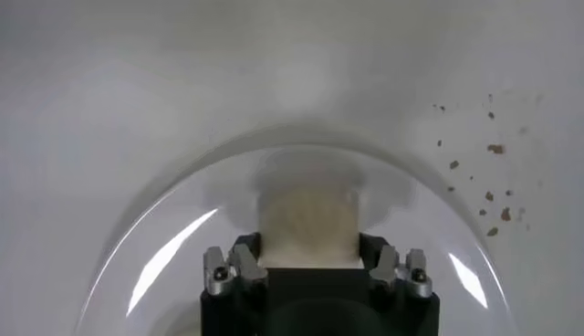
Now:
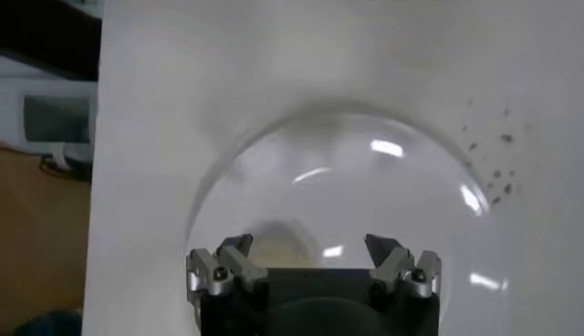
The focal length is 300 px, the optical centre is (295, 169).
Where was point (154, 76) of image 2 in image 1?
[26, 123]
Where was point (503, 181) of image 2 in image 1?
[498, 205]
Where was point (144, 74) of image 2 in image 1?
[12, 122]
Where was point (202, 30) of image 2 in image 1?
[84, 57]
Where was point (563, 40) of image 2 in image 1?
[552, 16]
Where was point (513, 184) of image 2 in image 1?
[512, 209]
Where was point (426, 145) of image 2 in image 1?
[388, 175]
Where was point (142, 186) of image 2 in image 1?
[19, 271]
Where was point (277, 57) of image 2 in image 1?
[186, 79]
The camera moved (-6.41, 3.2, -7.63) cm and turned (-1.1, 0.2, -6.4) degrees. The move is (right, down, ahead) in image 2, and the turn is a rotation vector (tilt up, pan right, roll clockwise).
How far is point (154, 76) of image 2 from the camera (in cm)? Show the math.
In image 1: (26, 123)
Lens distortion: small
Without the rotation = (26, 123) rotated by (1.1, -0.2, 6.4) degrees = (30, 87)
Shift in x = 30 - 154 = -124 px
Pixels from centre = 30 - 295 = -265 px
Depth = (focal length × move right - pixels from centre × move ahead) / shift = (300 × (-6.41) - (-265) × (-7.63)) / (-124) = (-1923 - 2021.95) / (-124) = -3944.95 / (-124) = 31.8 cm
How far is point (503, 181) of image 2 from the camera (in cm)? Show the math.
In image 1: (498, 205)
Lens distortion: small
Without the rotation = (498, 205) rotated by (1.1, -0.2, 6.4) degrees = (491, 221)
Shift in y = 221 - 181 = 40 px
Pixels from centre = 221 - 169 = 52 px
Depth = (focal length × move down - pixels from centre × move ahead) / shift = (300 × 3.2 - 52 × (-7.63)) / 40 = (960 - (-396.76)) / 40 = 1356.76 / 40 = 33.9 cm
